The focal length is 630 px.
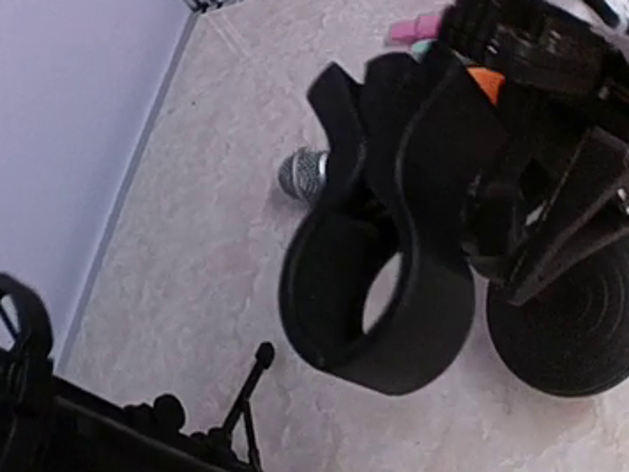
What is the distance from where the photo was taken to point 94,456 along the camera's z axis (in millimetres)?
203

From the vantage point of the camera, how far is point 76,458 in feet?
0.648

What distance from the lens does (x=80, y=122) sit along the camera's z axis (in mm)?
708

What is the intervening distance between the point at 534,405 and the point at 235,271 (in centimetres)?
29.9

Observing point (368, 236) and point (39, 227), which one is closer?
point (368, 236)

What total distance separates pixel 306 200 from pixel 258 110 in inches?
7.19

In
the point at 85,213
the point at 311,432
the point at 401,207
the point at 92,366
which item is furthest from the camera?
the point at 85,213

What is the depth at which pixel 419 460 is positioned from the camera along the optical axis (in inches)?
16.05

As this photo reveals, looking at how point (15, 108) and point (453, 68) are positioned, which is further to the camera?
point (15, 108)

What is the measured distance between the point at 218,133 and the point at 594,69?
556 millimetres

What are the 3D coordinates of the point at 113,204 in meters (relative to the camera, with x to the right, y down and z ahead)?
(-0.245, -0.042, 0.743)

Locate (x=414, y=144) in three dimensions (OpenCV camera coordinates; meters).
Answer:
(0.027, -0.025, 0.168)

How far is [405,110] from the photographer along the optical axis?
16.8 centimetres

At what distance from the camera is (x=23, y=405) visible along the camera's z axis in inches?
5.91

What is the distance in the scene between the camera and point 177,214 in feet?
2.159

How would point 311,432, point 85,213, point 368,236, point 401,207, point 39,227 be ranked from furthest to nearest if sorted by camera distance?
point 85,213, point 39,227, point 311,432, point 368,236, point 401,207

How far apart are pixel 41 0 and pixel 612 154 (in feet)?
2.218

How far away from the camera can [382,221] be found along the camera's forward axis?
18.5 cm

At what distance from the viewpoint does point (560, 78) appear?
0.582 feet

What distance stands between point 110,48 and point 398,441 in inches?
23.97

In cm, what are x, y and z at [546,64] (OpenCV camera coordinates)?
(6.8, -5.0, 17.0)

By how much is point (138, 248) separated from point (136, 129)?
0.209 meters

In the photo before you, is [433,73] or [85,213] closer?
[433,73]
